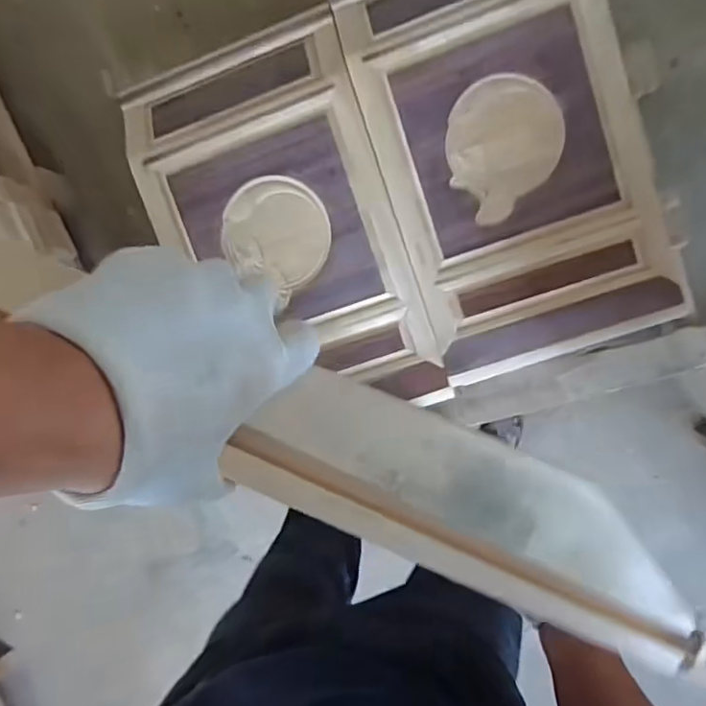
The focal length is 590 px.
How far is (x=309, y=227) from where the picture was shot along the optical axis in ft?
3.400

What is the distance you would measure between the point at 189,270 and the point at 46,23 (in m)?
1.516

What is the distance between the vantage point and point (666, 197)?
1.114m

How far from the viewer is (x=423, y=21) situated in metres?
0.993

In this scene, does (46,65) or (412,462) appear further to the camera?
(46,65)

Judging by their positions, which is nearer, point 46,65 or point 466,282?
point 466,282

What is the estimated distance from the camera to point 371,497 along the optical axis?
0.303m

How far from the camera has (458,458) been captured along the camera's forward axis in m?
0.310

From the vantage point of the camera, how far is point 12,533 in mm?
1484

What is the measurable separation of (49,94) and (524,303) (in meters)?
1.214

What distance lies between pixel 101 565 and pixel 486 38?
143.0cm

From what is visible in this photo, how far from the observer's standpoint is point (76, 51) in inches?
58.01

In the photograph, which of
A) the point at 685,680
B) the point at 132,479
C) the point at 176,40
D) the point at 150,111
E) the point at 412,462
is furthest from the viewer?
the point at 176,40

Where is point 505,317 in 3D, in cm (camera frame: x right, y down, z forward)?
(27.0, -6.0, 102.0)

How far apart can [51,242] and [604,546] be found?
1300mm

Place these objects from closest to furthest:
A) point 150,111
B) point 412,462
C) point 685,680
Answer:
1. point 412,462
2. point 150,111
3. point 685,680

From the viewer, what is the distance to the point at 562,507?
12.66 inches

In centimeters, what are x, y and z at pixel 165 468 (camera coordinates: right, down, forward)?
(-7.2, 4.6, 23.7)

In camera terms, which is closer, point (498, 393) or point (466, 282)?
point (466, 282)

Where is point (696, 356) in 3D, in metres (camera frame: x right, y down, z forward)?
(0.670, 0.007, 1.082)

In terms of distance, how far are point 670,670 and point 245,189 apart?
94.7 centimetres

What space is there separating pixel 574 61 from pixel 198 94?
63.5cm

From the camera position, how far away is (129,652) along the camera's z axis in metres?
1.530
